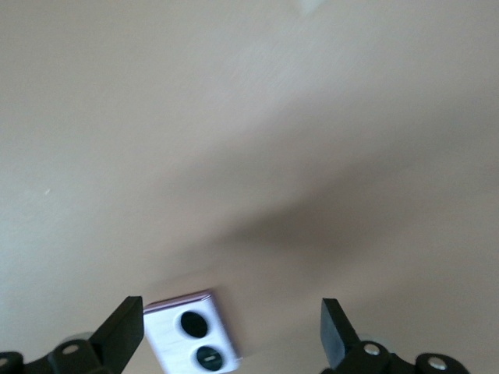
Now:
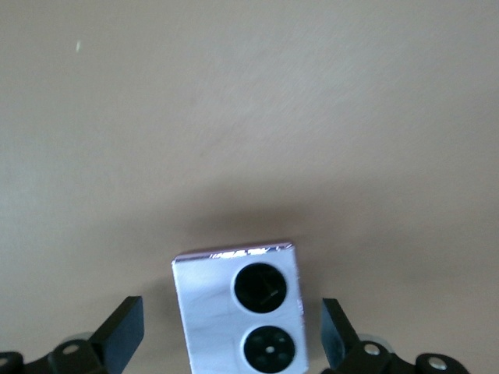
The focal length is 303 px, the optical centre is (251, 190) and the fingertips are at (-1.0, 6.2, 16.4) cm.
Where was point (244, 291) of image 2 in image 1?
[188, 324]
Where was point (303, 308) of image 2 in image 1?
[224, 332]
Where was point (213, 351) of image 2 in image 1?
[176, 362]
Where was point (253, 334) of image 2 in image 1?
[197, 351]
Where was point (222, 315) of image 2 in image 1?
[176, 342]
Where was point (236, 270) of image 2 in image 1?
[176, 316]
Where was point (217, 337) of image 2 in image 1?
[177, 354]
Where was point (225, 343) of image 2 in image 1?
[182, 357]
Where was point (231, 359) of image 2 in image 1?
[188, 366]
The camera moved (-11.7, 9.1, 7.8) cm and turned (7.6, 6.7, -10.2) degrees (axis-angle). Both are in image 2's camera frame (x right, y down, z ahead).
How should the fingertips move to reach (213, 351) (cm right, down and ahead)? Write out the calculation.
Same point in image 1: (176, 362)
Lens distortion: small
Corrected for the turn = (176, 362) rotated by (-7.6, -6.7, 10.2) degrees = (91, 407)
Disparity in x = 91 - 213 = -122 px
Pixels from centre = 91 - 251 = -160 px
Depth = (focal length * move right - pixels from centre * move ahead) / disparity = (303 * (-11.7) - (-160) * 7.8) / (-122) = (-3545.1 - (-1248)) / (-122) = -2297.1 / (-122) = 18.8 cm
Right of the camera = (x - centre x) * depth / focal length = (213 - 251) * 18.8 / 303 = -2.4 cm
Down from the camera = (y - centre y) * depth / focal length = (351 - 190) * 18.8 / 303 = 10.0 cm
From the fingertips = (right, down, depth) - fingertips = (-2.4, 10.0, 18.8) - (-1.0, 6.2, 16.4) = (-1.4, 3.8, 2.4) cm
If I closed now, would that point be between the fingertips? no
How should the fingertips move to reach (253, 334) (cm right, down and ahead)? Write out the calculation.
Same point in image 1: (197, 351)
Lens distortion: small
Corrected for the turn = (197, 351) rotated by (-7.6, -6.7, 10.2) degrees = (118, 396)
Disparity in x = 118 - 253 = -135 px
Pixels from centre = 118 - 251 = -133 px
Depth = (focal length * move right - pixels from centre * move ahead) / disparity = (303 * (-11.7) - (-133) * 7.8) / (-135) = (-3545.1 - (-1037.4)) / (-135) = -2507.7 / (-135) = 18.6 cm
Right of the camera = (x - centre x) * depth / focal length = (253 - 251) * 18.6 / 303 = 0.1 cm
Down from the camera = (y - centre y) * depth / focal length = (334 - 190) * 18.6 / 303 = 8.8 cm
From the fingertips = (right, down, depth) - fingertips = (0.1, 8.8, 18.6) - (-1.0, 6.2, 16.4) = (1.1, 2.6, 2.2) cm
If I closed now, would that point be between the fingertips? no
